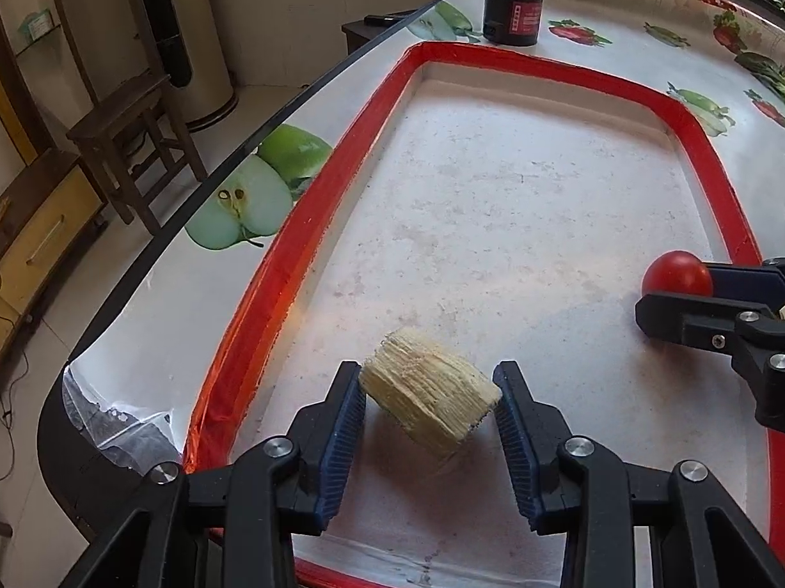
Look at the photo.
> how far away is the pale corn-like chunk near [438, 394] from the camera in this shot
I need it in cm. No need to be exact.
about 10 cm
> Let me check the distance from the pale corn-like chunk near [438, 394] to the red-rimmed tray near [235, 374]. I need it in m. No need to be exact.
about 0.06 m
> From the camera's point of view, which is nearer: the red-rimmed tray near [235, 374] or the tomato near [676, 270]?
the red-rimmed tray
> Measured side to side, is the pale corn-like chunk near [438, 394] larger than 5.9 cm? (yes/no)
no
